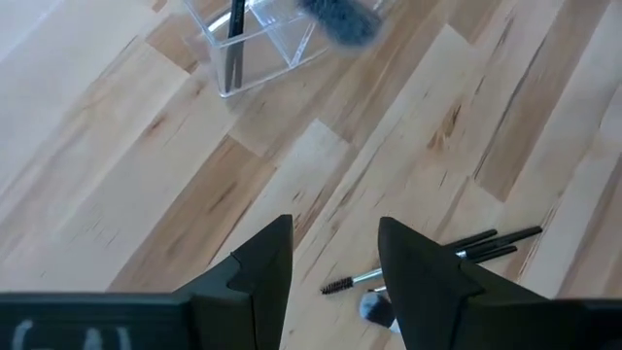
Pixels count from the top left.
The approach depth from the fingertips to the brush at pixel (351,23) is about 3.5cm.
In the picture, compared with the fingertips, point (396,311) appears lower.
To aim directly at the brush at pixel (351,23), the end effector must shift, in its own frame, up.
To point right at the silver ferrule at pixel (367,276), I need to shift 3.1cm to the right and 9.5cm down.
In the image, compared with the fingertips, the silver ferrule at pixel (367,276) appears lower.
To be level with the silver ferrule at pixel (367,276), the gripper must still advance 10.1cm.
